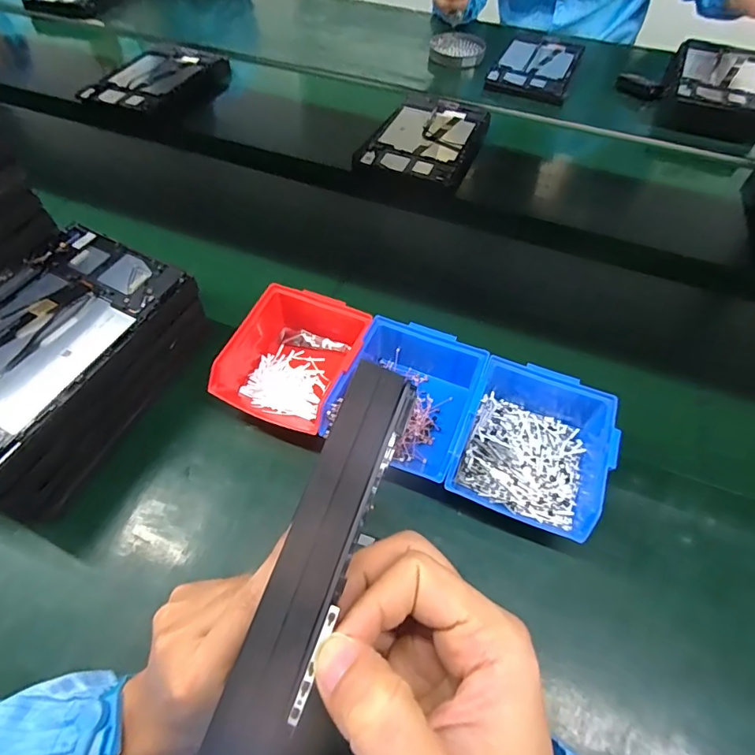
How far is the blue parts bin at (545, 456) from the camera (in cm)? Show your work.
Endpoints: (467, 410), (616, 467)
Actual size: about 14.9 cm
Size in the image = sqrt((616 - 467)^2 + (467 - 410)^2) = 160 px
Focal length: about 470 px
Distance = focal length * actual size / size in the image = 470 * 14.9 / 160 = 43.8 cm
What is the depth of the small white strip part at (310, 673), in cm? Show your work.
Endpoints: (335, 605), (291, 726)
Actual size: about 4.5 cm
Size in the image = sqrt((335 - 291)^2 + (726 - 605)^2) = 129 px
Distance = focal length * actual size / size in the image = 470 * 4.5 / 129 = 16.4 cm
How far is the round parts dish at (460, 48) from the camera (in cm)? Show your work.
Endpoints: (429, 45), (484, 54)
Actual size: about 11.9 cm
Size in the image = sqrt((484 - 429)^2 + (54 - 45)^2) = 56 px
Distance = focal length * actual size / size in the image = 470 * 11.9 / 56 = 99.9 cm
